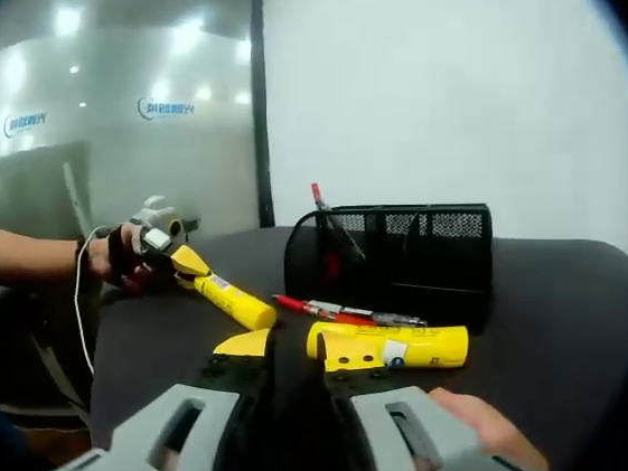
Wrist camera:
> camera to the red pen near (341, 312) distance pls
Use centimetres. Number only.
21.8
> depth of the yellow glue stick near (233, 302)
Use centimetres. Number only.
21.7
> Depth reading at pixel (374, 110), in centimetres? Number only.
61.1
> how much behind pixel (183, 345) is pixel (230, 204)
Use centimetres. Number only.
76.6
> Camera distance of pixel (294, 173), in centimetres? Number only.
89.2
